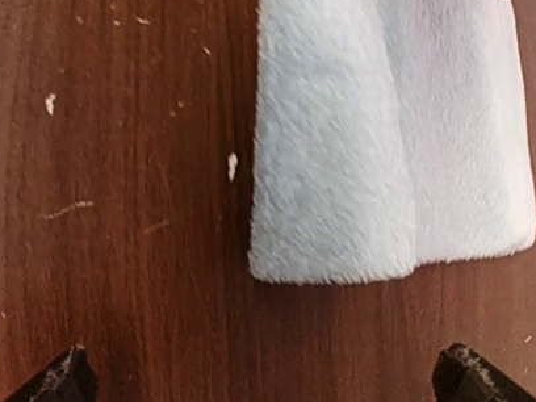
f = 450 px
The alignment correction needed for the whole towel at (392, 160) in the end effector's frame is 3.5 cm to the right and 3.2 cm up.
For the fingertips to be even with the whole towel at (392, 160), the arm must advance 4.6 cm.
